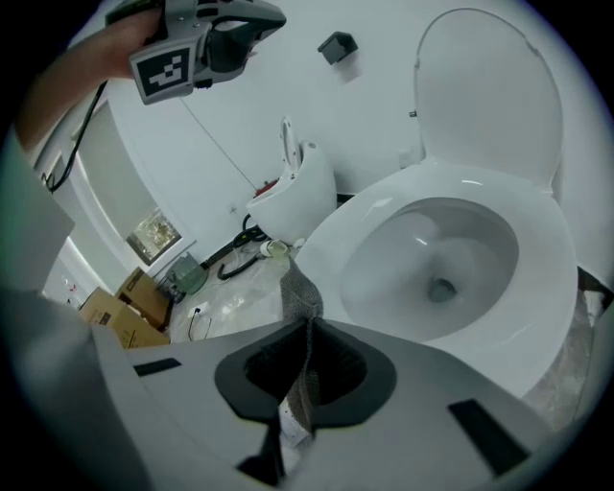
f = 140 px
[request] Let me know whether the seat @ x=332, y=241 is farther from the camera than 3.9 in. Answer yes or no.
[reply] yes
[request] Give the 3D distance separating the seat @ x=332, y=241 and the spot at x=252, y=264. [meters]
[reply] 1.124 m or so.
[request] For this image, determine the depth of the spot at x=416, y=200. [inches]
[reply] It's about 10.1 in away.
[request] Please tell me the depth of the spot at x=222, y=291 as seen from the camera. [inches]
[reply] It's roughly 42.4 in from the lens.
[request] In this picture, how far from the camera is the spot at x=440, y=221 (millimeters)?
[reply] I'd estimate 293 mm.
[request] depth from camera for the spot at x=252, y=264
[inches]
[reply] The depth is 47.3 in.
